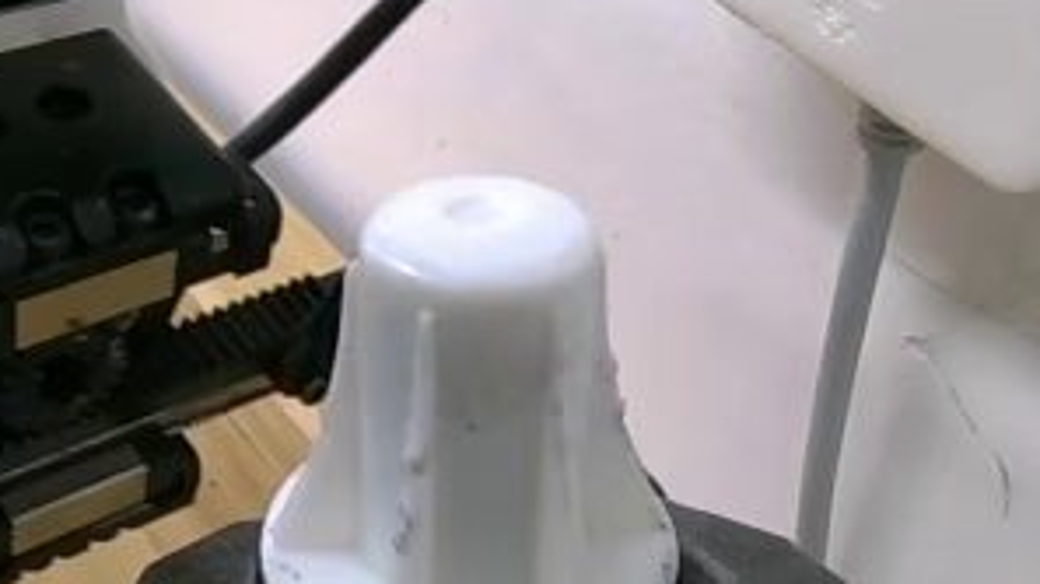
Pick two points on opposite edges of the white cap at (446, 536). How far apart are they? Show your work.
True span ≈ 2.5 cm
Opposite edges: (264, 536), (674, 536)
Span in the image = 674 - 264 = 410 px
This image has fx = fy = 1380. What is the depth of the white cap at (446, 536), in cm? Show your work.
Distance from the camera = focal length * true span / span in the image = 1380 * 2.5 / 410 = 8.4 cm
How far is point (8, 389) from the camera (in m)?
0.154
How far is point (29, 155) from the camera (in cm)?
14.4
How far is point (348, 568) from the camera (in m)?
0.083
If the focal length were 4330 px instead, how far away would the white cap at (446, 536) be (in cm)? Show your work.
Distance from the camera = focal length * true span / span in the image = 4330 * 2.5 / 410 = 26.4 cm
